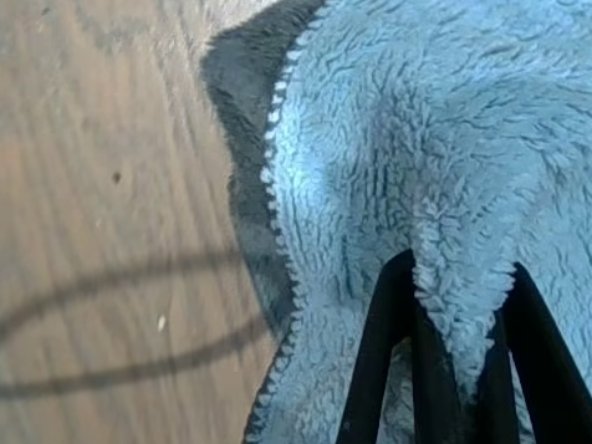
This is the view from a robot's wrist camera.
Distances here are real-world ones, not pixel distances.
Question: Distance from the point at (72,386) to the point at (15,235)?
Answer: about 50 millimeters

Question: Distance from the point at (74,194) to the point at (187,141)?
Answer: about 37 millimeters

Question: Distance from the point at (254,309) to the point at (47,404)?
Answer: about 78 millimeters

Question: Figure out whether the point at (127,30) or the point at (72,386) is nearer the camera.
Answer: the point at (127,30)

